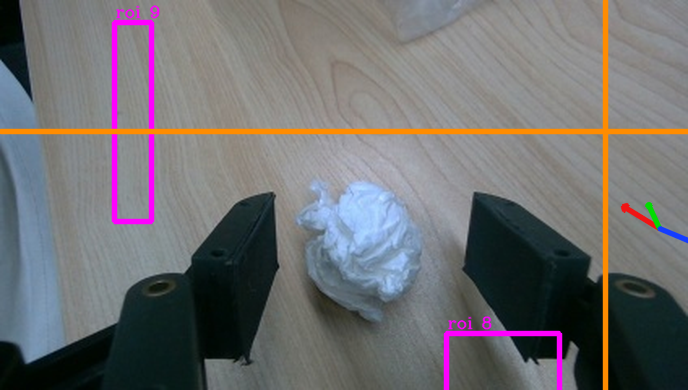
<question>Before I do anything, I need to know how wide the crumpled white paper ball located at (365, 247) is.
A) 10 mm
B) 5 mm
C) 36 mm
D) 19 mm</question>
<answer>C</answer>
